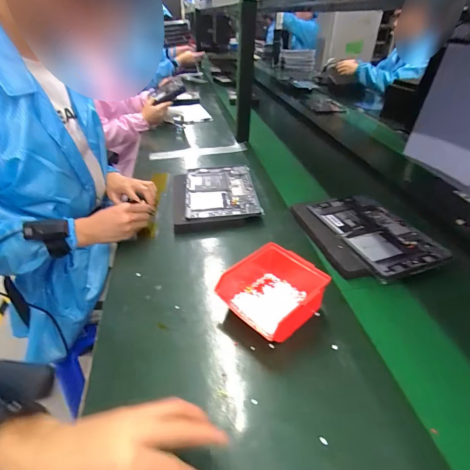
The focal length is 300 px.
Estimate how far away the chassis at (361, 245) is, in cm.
63.8
